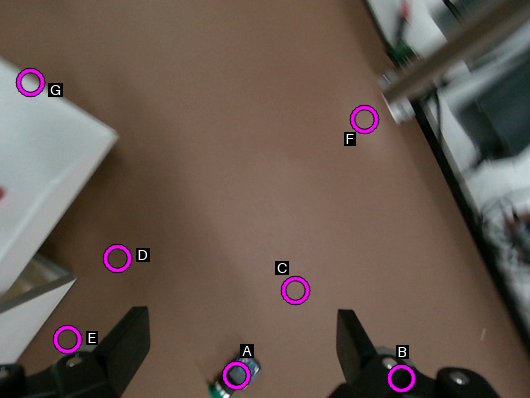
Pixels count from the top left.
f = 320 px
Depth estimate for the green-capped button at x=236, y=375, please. 466 mm.
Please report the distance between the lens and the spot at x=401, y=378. 98 mm.
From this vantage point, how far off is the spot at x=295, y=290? 507 mm.
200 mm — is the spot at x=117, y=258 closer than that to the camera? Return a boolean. False
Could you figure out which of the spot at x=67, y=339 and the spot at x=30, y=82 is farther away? The spot at x=67, y=339.
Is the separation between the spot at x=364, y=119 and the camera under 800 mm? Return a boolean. True
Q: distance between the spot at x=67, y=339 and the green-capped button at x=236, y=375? 251 mm.
